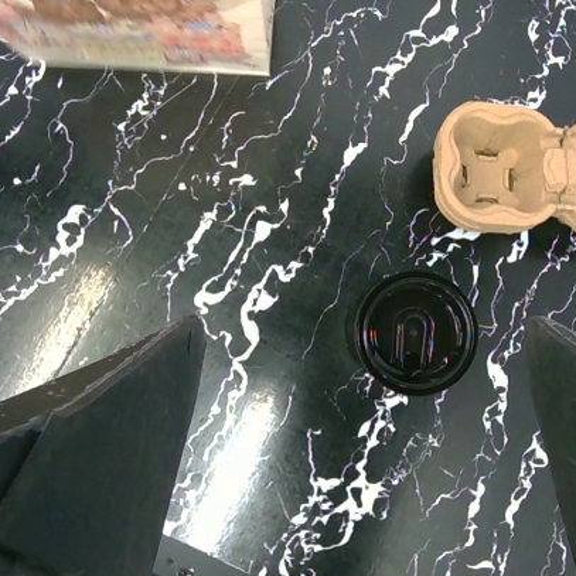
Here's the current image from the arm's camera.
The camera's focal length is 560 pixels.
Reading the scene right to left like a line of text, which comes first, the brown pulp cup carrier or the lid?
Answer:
the brown pulp cup carrier
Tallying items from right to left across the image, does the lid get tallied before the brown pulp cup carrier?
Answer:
no
